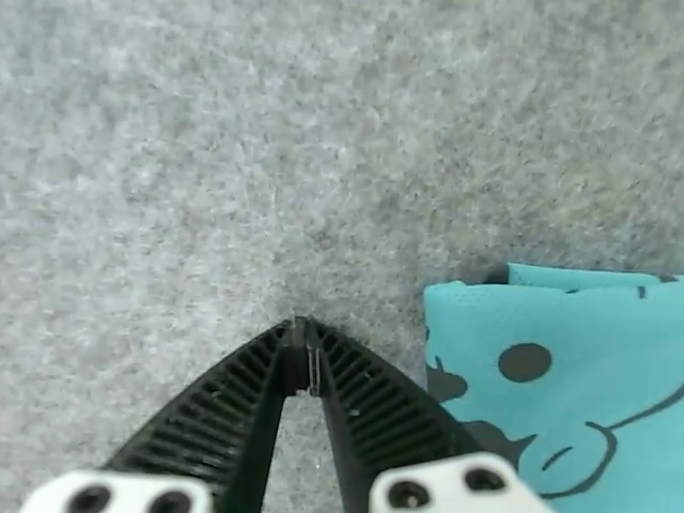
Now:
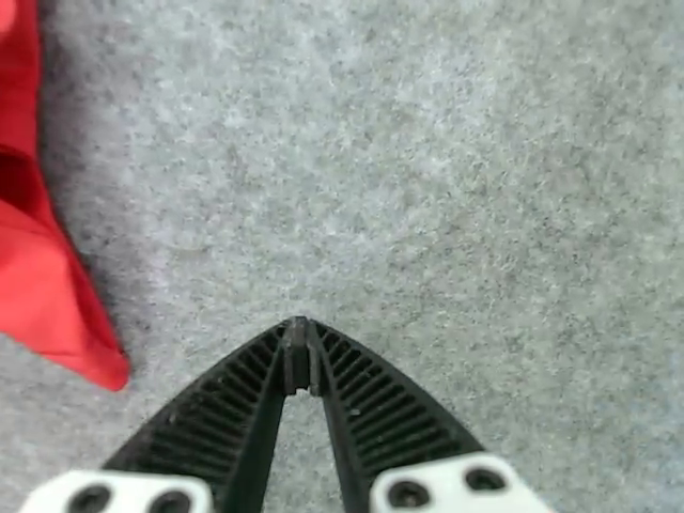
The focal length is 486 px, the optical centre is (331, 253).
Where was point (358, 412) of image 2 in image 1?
on the gripper
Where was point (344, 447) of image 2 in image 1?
on the gripper
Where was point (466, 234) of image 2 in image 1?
[201, 128]
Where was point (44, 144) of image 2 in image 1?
out of view
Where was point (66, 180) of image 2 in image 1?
out of view
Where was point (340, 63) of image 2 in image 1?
out of view
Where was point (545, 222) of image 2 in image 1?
[291, 74]
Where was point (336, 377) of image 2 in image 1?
on the gripper
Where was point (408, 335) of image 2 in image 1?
[196, 271]
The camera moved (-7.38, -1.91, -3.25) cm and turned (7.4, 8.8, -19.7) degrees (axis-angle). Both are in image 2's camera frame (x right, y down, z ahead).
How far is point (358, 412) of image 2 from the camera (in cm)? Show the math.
Same point in image 1: it moves with the camera, so can't triangulate
Depth ≈ 9.2 cm
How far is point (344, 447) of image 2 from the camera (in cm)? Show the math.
Same point in image 1: it moves with the camera, so can't triangulate
Depth ≈ 8.6 cm
